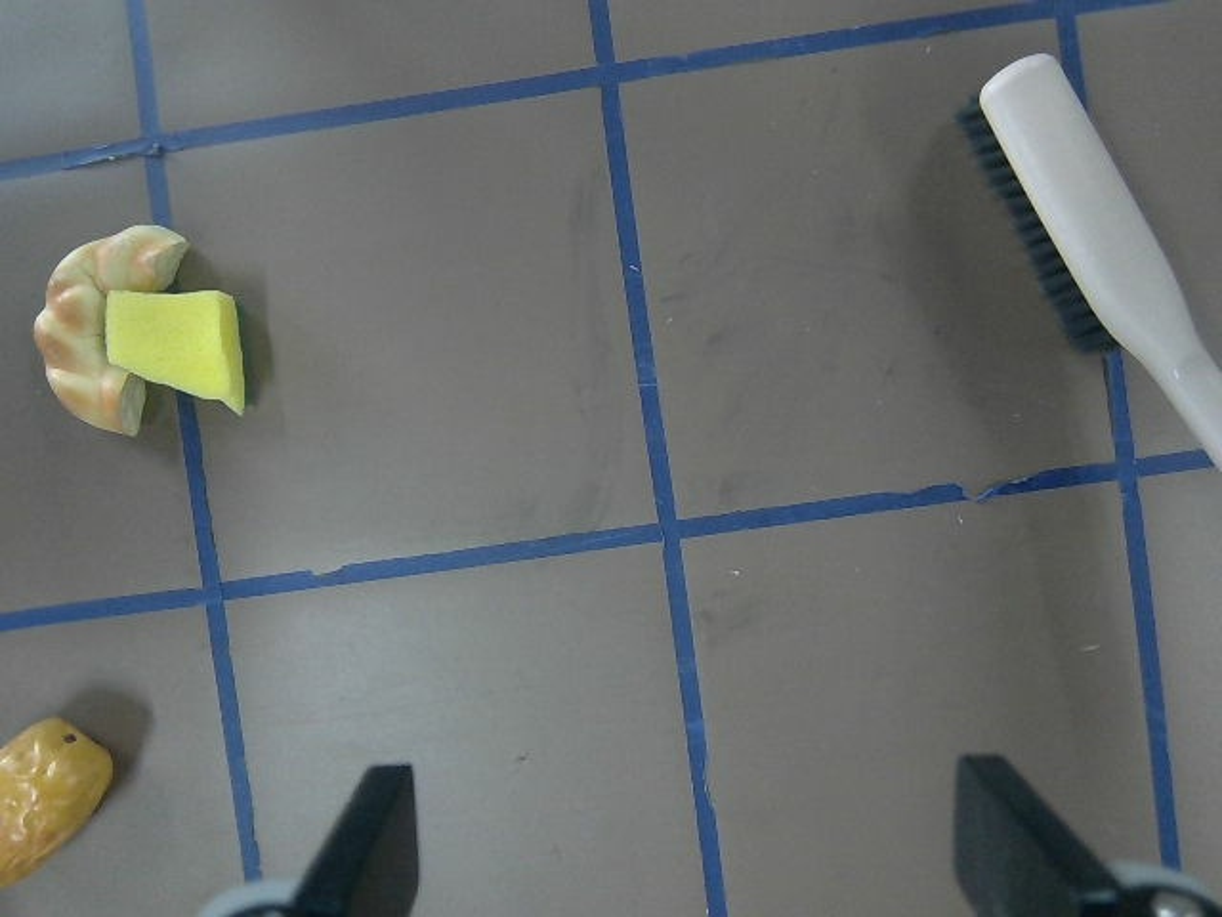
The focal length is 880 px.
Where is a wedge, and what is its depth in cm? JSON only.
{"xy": [174, 346], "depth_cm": 44.4}
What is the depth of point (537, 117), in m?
0.459
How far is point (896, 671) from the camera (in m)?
0.462
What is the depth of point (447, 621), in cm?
46.9
